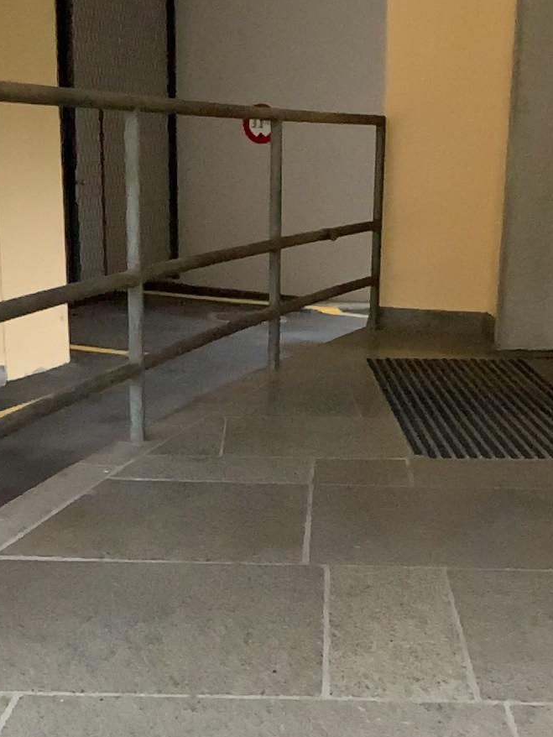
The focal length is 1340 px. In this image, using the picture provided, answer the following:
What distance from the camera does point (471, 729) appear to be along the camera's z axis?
1.92 metres

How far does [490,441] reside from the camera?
383 cm

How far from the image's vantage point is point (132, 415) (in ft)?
11.9

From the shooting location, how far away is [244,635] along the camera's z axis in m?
2.29

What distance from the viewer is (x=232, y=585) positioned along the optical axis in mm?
2552

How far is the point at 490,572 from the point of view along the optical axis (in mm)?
2646

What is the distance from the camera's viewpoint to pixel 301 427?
398cm
